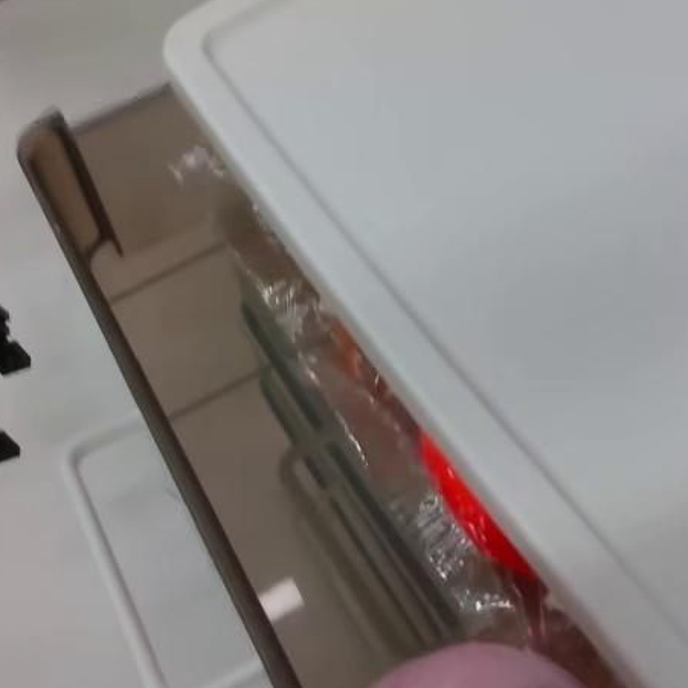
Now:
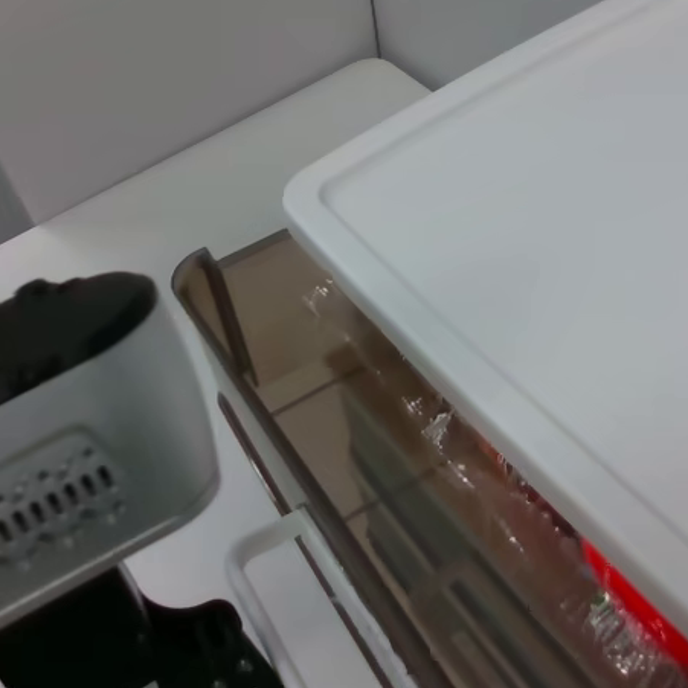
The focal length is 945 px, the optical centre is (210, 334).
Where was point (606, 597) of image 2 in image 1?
[435, 499]
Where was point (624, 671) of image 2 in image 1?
[444, 576]
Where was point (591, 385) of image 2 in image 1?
[447, 289]
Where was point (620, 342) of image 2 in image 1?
[485, 244]
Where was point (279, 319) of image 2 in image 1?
[155, 178]
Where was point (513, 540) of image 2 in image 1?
[351, 438]
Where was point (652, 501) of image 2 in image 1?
[483, 419]
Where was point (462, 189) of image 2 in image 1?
[355, 54]
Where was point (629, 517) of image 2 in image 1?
[457, 435]
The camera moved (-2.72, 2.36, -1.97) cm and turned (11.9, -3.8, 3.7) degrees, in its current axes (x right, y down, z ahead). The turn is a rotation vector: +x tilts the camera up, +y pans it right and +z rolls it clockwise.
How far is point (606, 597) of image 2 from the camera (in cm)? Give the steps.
Same point in image 1: (435, 499)
Lens distortion: small
With the camera's turn undone = (435, 499) rotated by (-11.9, 3.8, -3.7) degrees = (536, 699)
Disparity in y = 699 - 597 = 102 px
Pixels from centre = 699 - 334 = 365 px
Depth = (focal length · move down - pixels from centre · move ahead) / disparity = (945 · 2.36 - 365 · (-1.97)) / 102 = (2230.2 - (-719.05)) / 102 = 2949.25 / 102 = 28.9 cm
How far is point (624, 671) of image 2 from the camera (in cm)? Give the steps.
Same point in image 1: (444, 576)
Lens distortion: small
With the camera's turn undone = (444, 576) rotated by (-11.9, 3.8, -3.7) degrees = (557, 788)
Disparity in y = 788 - 671 = 117 px
Pixels from centre = 788 - 334 = 454 px
Depth = (focal length · move down - pixels from centre · move ahead) / disparity = (945 · 2.36 - 454 · (-1.97)) / 117 = (2230.2 - (-894.38)) / 117 = 3124.58 / 117 = 26.7 cm
